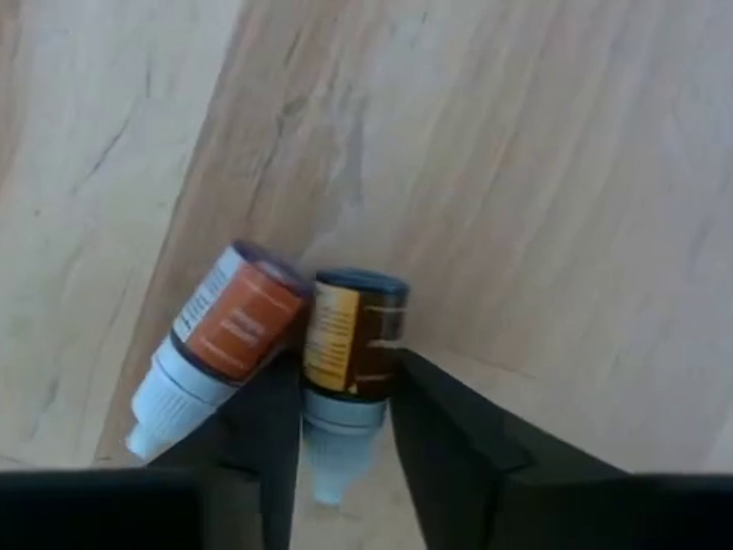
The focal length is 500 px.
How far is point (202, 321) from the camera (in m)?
0.091
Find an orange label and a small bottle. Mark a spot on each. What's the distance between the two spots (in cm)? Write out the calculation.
Orange label: at (242, 321), depth ≈ 8.9 cm
Small bottle: at (350, 365), depth ≈ 9.0 cm
Gap in the image plane ≈ 2.1 cm
Depth gap = 9.0 - 8.9 = 0.1 cm
Total distance = √(gap in the image plane² + depth gap²) = √(2.1² + 0.1²) = 2.1 cm
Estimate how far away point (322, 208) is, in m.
0.105
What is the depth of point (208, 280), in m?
0.095
